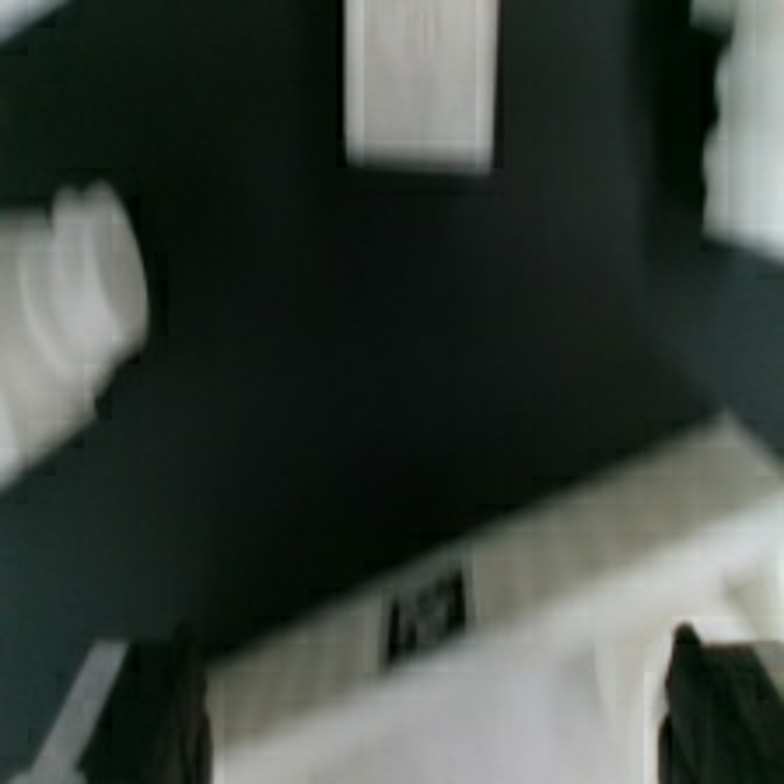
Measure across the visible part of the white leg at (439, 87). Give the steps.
Actual span ≈ 3.0 cm
Edges: (344, 87), (495, 87)
Apparent span = 495 − 344 = 151 px
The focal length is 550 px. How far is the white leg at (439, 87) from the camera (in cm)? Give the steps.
Distance = focal length × actual span / apparent span = 550 × 3.0 / 151 = 10.9 cm
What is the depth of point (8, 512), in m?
0.160
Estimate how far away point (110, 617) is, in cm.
16.3
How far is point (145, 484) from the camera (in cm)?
15.7
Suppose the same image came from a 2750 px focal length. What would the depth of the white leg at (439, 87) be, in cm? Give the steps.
Distance = focal length × actual span / apparent span = 2750 × 3.0 / 151 = 54.6 cm
